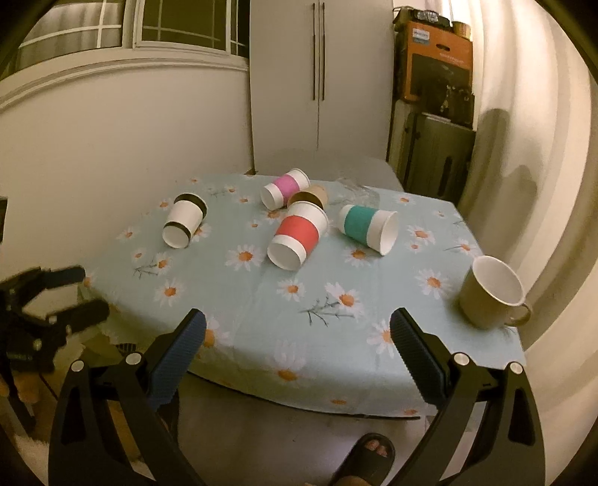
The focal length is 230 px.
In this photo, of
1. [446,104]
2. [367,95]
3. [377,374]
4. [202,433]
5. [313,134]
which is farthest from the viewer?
[313,134]

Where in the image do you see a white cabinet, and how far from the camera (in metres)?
[321,86], 1.256 metres

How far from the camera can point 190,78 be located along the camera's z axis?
2.676 feet

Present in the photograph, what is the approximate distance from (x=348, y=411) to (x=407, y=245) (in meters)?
0.30

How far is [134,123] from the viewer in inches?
24.38

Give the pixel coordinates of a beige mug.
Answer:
[493,295]

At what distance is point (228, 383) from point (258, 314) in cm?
14.8

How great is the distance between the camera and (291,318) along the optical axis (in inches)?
10.74

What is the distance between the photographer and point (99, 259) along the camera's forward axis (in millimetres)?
354

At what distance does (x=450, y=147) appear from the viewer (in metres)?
0.87

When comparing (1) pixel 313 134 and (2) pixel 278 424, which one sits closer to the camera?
(2) pixel 278 424

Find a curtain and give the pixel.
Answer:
[541, 149]

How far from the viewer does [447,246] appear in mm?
382

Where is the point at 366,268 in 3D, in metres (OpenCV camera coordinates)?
(0.107, 0.030, 0.339)

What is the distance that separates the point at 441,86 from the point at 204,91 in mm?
1234

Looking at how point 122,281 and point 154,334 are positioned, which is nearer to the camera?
point 154,334

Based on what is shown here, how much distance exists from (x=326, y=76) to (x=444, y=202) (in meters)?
1.24

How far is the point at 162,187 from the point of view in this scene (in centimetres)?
87.6

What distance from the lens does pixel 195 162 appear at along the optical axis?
3.522 feet

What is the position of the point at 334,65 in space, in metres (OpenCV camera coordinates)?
(0.253, -1.212, 1.144)
